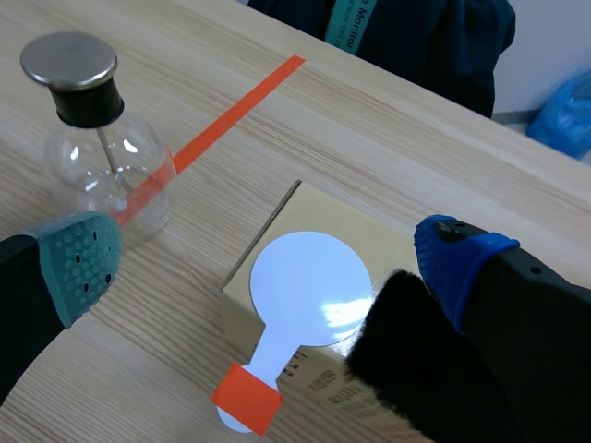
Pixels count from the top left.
[INFO] pixel [222, 197] distance from viewpoint: 0.36 m.
[INFO] measured depth of pixel [188, 36]: 0.49 m.
[INFO] Euclidean distance pixel [25, 305] to pixel [57, 60]: 0.19 m.
[INFO] closest to lens, pixel [30, 113] or pixel [57, 60]: Pixel [57, 60].
[INFO] camera range gap pixel [274, 195] over pixel [25, 305]: 0.29 m.
